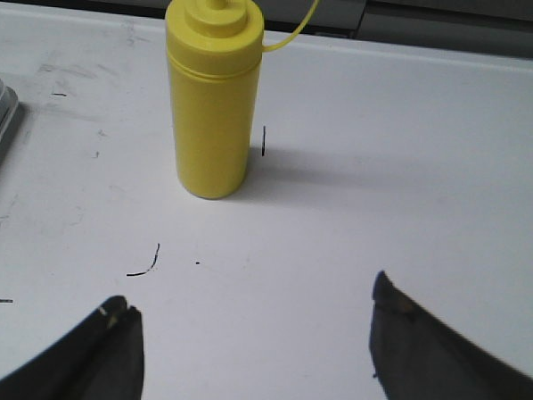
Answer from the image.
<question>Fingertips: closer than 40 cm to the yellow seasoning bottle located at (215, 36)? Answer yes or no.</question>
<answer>Yes</answer>
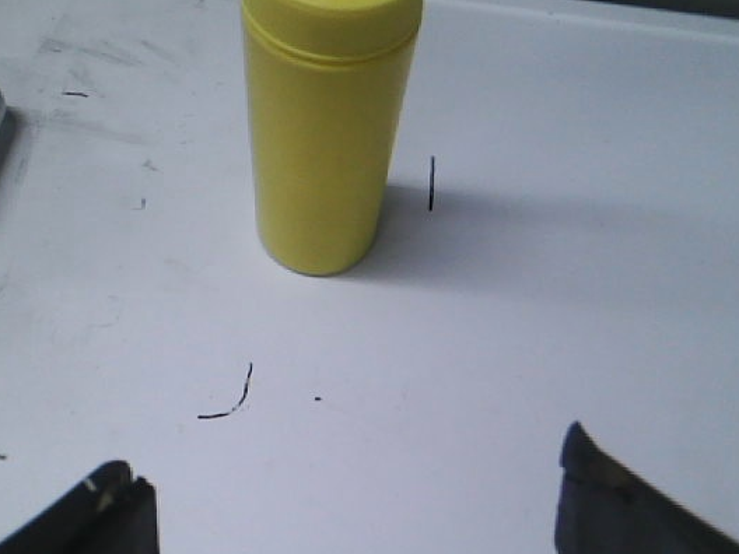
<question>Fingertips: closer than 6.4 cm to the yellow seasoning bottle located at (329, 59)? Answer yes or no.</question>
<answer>No</answer>
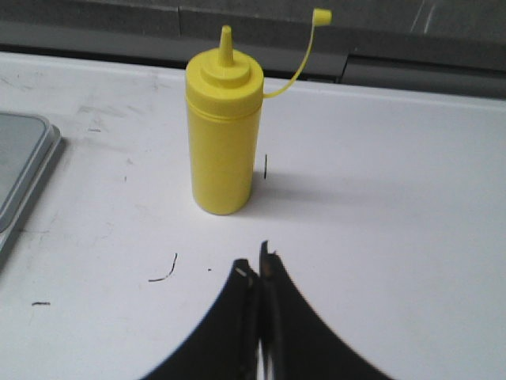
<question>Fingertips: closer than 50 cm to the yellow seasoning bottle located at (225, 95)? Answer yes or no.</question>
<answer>Yes</answer>
